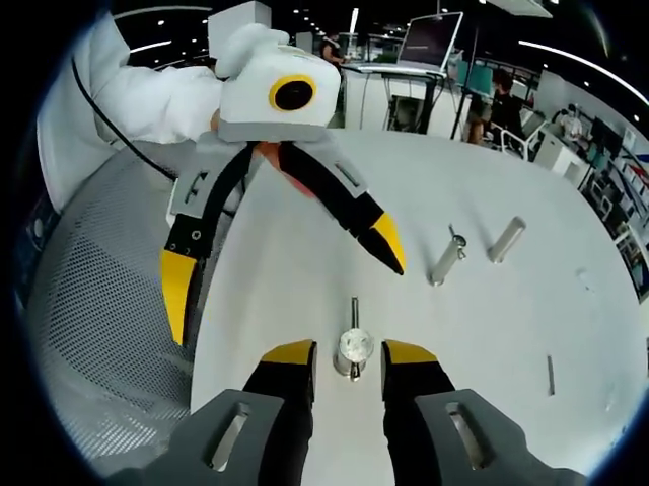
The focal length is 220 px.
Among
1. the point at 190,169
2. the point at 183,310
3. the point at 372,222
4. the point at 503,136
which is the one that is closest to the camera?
the point at 183,310

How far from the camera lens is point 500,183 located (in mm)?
349

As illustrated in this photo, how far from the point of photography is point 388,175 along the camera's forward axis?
0.329 m

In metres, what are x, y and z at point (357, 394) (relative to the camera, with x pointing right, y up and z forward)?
(0.015, -0.115, 0.139)

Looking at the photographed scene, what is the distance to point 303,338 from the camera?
0.555 ft

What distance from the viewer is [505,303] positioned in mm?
184

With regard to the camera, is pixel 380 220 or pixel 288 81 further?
pixel 380 220

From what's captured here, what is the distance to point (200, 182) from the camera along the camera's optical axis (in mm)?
102

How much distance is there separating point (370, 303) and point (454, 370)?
0.103m

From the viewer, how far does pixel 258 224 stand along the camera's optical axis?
0.256 m

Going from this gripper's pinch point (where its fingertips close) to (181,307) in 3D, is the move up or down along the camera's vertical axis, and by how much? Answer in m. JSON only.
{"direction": "up", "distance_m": 0.033}

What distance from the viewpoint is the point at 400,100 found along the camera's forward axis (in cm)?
194.3

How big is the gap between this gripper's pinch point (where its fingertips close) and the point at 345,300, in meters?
0.070

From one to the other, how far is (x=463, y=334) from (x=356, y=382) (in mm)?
110

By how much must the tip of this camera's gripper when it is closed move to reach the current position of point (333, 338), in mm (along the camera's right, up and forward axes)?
(-8, -15, 45)

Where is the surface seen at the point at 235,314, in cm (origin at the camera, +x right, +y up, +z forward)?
(-9.7, -6.3, 18.0)

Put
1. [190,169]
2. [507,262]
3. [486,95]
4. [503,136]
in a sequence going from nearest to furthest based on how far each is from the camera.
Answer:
[190,169] < [507,262] < [486,95] < [503,136]

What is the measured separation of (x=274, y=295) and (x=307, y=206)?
131 mm

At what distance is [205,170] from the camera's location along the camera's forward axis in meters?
0.105

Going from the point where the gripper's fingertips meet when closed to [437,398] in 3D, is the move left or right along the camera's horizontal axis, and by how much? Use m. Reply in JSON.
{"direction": "right", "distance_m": 0.030}

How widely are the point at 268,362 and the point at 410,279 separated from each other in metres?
0.164

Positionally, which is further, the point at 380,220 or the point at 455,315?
the point at 455,315

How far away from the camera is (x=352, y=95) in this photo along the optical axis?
66.83 inches

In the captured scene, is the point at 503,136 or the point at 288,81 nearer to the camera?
the point at 288,81

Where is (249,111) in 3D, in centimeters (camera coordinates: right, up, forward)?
(-5.1, 7.9, 9.9)

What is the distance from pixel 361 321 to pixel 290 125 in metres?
0.165

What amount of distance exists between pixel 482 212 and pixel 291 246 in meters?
0.288
